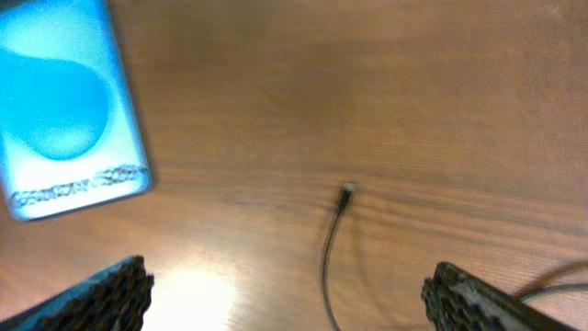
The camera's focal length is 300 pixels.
What depth does the camera see the phone at in cm? Answer in JSON.
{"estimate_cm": 16.7}
The gripper needs to line up with the phone; what side-to-side move does that take in cm? Answer in JSON. Count left as positive.
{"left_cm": 12.2}
